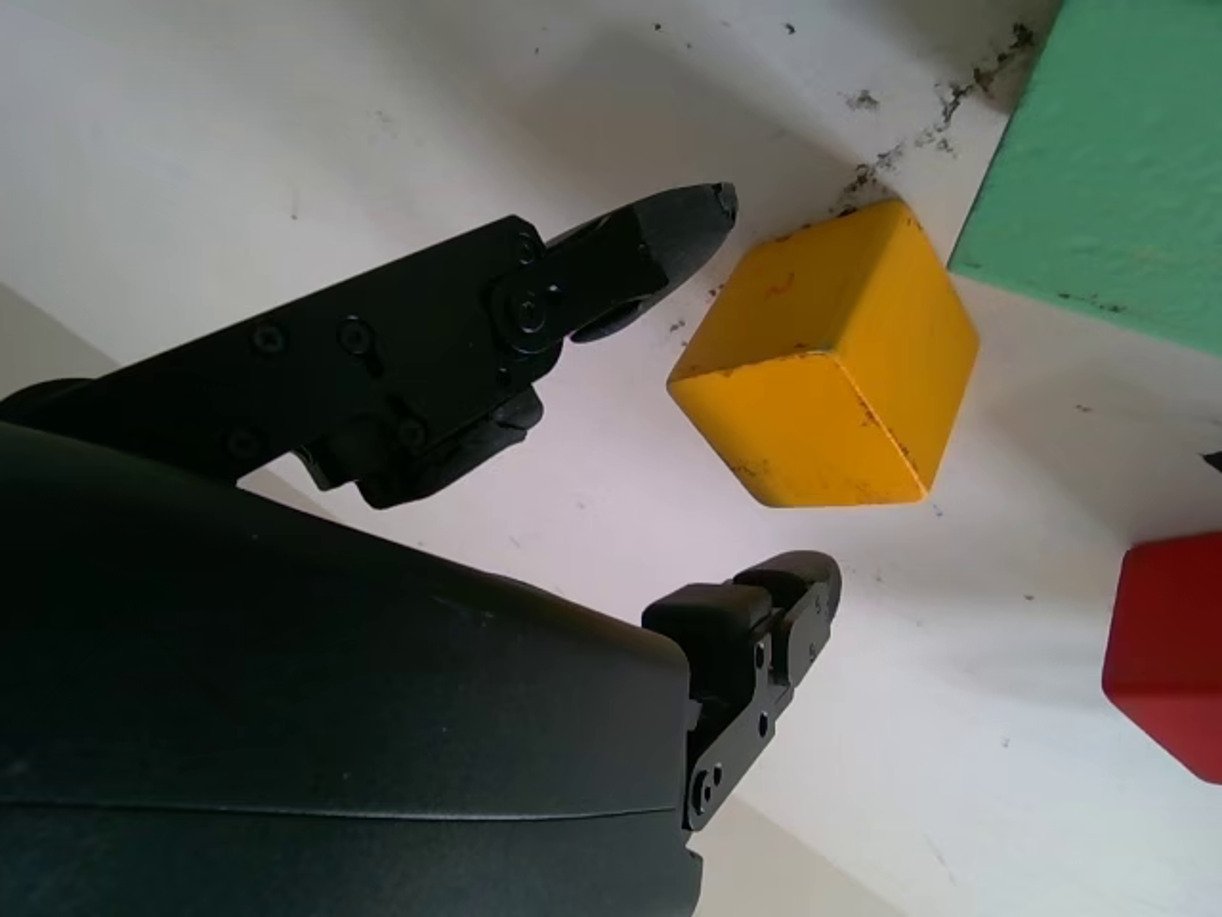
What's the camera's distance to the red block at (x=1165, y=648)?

roughly 18.0 cm

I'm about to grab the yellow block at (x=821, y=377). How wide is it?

roughly 6.8 cm

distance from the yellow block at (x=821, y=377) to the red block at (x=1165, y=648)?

roughly 11.5 cm

